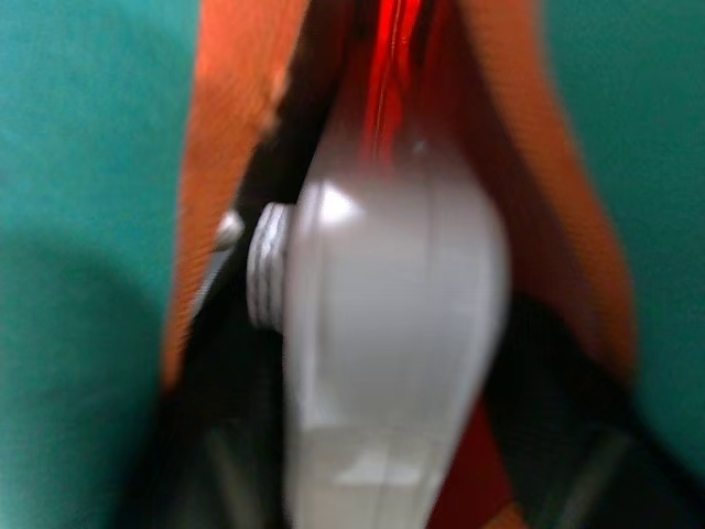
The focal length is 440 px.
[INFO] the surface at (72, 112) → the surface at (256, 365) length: 0.04m
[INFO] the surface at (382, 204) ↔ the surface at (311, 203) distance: 0.01m
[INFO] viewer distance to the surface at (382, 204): 0.06m
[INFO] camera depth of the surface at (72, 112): 0.05m
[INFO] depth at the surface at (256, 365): 0.06m
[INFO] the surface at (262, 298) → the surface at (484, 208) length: 0.04m
